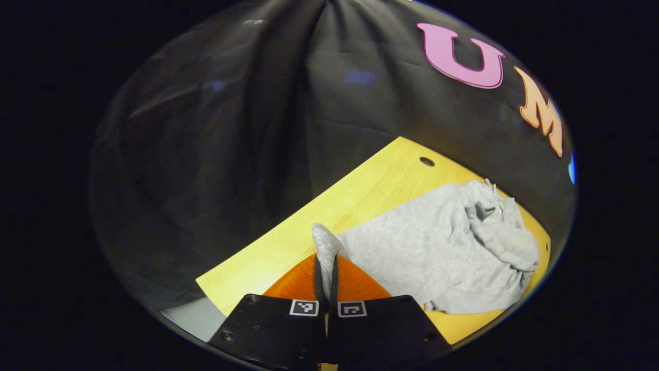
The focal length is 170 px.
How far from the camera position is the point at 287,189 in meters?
0.732

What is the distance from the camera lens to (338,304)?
65mm

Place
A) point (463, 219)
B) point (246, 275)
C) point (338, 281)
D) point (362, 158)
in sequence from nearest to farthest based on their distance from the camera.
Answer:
point (338, 281), point (246, 275), point (463, 219), point (362, 158)

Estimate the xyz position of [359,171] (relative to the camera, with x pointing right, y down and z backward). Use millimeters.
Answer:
(70, -42, -370)

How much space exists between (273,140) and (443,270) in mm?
606

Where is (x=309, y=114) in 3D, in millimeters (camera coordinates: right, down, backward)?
(-87, -375, -670)

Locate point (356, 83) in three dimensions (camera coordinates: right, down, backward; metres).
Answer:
(0.106, -0.455, -0.513)

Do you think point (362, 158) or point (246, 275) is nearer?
point (246, 275)

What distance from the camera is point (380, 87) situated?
0.487 metres

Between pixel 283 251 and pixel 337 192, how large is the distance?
15.8cm

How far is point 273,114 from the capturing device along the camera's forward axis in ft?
1.532

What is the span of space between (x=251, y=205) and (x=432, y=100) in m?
0.802

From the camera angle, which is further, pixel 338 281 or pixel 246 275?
pixel 246 275

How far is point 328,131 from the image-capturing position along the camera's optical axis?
69.9 centimetres

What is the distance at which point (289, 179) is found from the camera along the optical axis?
732 millimetres

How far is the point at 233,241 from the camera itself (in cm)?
57.2

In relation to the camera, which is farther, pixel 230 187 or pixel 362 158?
pixel 362 158

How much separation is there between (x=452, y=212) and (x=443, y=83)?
48.3cm

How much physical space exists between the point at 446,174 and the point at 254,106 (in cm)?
62.4

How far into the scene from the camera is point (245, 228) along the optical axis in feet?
1.983

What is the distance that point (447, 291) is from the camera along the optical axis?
14.3 cm

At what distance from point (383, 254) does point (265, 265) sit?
0.160m

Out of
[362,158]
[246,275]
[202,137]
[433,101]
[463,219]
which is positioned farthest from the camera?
[362,158]
